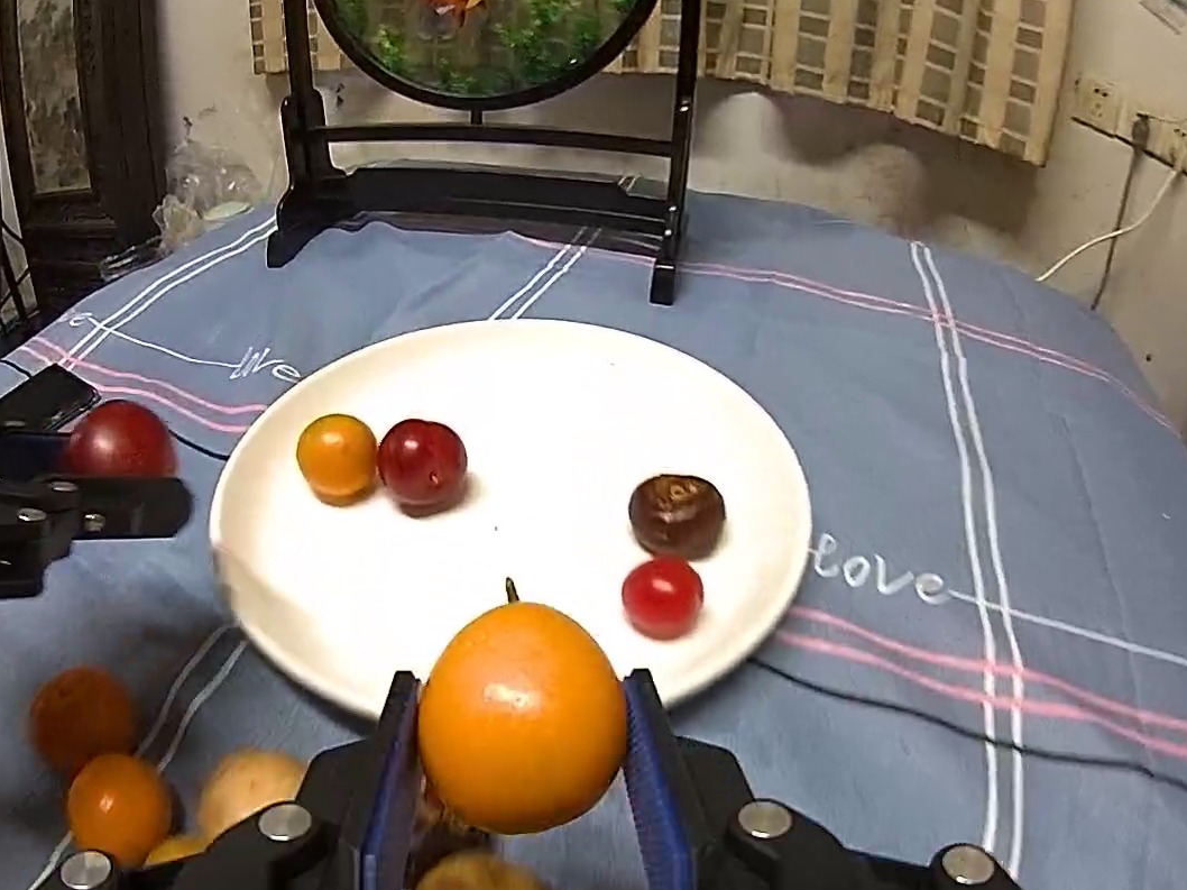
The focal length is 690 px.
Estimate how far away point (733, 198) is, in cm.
64.3
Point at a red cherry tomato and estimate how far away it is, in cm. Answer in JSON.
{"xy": [121, 439], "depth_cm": 18.4}
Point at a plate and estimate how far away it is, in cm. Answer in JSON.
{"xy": [564, 413], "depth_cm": 36.2}
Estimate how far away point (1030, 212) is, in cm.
82.5
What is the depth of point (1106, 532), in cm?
28.3
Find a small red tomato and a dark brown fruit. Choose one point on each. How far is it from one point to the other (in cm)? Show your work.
Small red tomato: pixel (663, 590), depth ≈ 24.6 cm
Dark brown fruit: pixel (677, 515), depth ≈ 27.8 cm
Difference in the image plane ≈ 3.0 cm
Depth difference = 27.8 - 24.6 = 3.2 cm
Straight-line distance = √(difference in the image plane² + depth difference²) = √(3.0² + 3.2²) = 4.4 cm
